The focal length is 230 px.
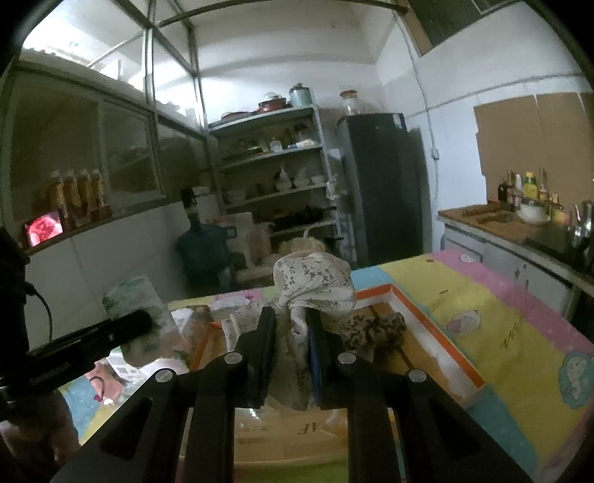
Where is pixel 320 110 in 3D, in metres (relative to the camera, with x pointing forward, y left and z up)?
(2.051, -0.294, 1.496)

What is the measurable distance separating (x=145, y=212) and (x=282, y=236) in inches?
53.22

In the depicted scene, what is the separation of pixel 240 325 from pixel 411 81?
7.775 feet

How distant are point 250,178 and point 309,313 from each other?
2.217 m

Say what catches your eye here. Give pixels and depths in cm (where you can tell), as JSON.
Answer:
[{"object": "desk", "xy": [519, 334]}, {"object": "white floral cloth", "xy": [315, 286], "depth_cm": 11.2}, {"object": "orange-rimmed tray", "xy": [434, 330], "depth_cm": 22.1}]

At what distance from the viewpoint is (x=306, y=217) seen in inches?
81.91

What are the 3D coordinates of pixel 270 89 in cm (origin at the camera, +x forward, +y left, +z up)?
(196.5, 23.7, 173.8)

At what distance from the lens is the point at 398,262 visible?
0.478m

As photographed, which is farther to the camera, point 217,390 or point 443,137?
point 443,137

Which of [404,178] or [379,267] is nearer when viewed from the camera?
[379,267]

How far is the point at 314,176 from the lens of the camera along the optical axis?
1.981 meters

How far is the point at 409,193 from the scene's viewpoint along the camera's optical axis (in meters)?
1.829

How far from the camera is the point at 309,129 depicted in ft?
6.698

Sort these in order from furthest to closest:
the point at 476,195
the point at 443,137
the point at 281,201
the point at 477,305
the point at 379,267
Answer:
the point at 281,201
the point at 443,137
the point at 476,195
the point at 379,267
the point at 477,305

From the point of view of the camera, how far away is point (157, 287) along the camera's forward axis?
0.831 m

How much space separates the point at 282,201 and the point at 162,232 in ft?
4.688

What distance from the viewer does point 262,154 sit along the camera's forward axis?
1876 millimetres

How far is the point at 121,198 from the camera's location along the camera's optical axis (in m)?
0.672
